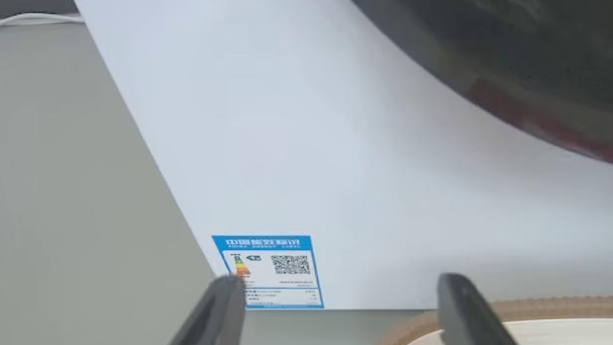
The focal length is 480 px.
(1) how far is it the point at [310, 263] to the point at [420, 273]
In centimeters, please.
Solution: approximately 8.2 centimeters
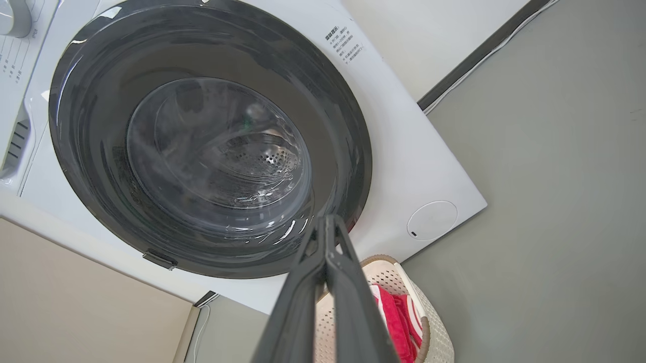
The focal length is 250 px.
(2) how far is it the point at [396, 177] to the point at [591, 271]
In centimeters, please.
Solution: approximately 33.8 centimeters
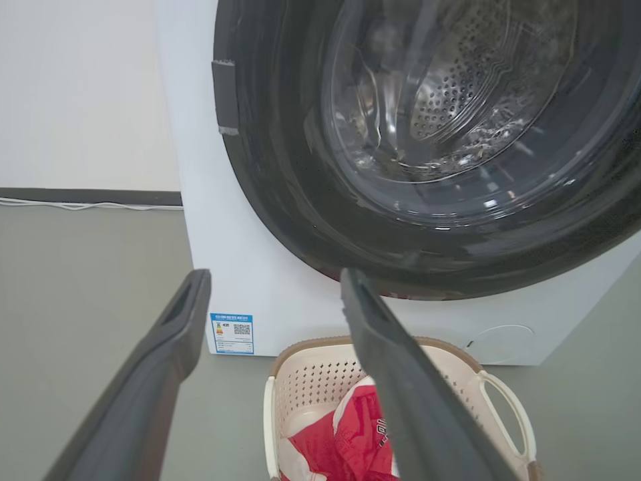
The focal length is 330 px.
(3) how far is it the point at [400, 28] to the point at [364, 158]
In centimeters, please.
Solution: approximately 12.9 centimeters
